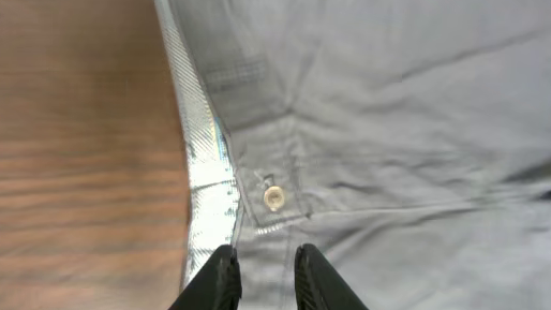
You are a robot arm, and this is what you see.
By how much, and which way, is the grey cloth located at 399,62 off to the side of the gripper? It comes to 4.4 inches right.
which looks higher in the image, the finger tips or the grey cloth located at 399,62 In the image, the grey cloth located at 399,62 appears higher than the finger tips.
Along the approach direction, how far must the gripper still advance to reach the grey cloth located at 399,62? Looks like 8.9 inches.
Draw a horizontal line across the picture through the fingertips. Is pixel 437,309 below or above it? In the picture, pixel 437,309 is below the fingertips.
